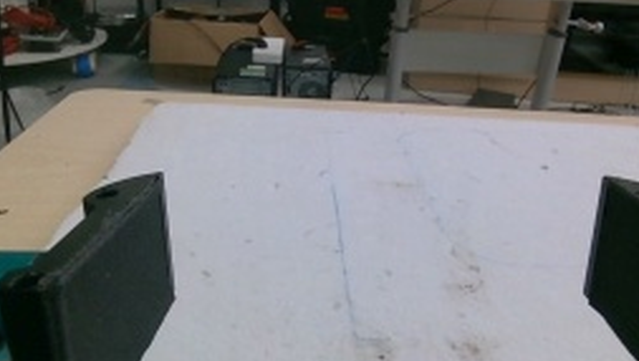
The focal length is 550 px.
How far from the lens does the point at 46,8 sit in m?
2.774

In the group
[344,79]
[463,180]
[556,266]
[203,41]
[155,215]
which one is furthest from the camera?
[344,79]

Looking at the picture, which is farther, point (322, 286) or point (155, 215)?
point (322, 286)

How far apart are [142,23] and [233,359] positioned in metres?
3.025

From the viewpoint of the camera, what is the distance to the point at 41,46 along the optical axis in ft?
8.208

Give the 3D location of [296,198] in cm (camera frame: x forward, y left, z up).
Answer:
(31.0, 1.3, -1.0)

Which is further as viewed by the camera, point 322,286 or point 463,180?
point 463,180

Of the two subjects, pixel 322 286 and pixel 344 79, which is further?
pixel 344 79

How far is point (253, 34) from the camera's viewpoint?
2439 millimetres

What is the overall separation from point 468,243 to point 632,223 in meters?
0.188

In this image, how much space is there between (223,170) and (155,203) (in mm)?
240

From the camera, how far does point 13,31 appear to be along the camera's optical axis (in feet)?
8.043

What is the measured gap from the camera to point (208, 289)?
0.768 feet

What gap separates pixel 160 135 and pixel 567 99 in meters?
2.693

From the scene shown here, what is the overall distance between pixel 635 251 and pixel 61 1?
125.67 inches

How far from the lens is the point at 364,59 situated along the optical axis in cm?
274.2

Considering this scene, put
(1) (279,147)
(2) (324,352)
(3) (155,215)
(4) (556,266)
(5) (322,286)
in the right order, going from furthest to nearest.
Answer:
(1) (279,147) → (4) (556,266) → (5) (322,286) → (2) (324,352) → (3) (155,215)

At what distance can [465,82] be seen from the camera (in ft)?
8.541

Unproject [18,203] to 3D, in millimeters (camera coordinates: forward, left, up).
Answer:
(326, 178, -13)

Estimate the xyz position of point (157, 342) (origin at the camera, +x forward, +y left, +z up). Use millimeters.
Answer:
(204, 60, -60)

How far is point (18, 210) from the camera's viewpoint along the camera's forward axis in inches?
12.52

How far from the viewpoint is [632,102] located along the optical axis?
2683 millimetres

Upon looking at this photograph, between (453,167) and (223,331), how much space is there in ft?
0.674
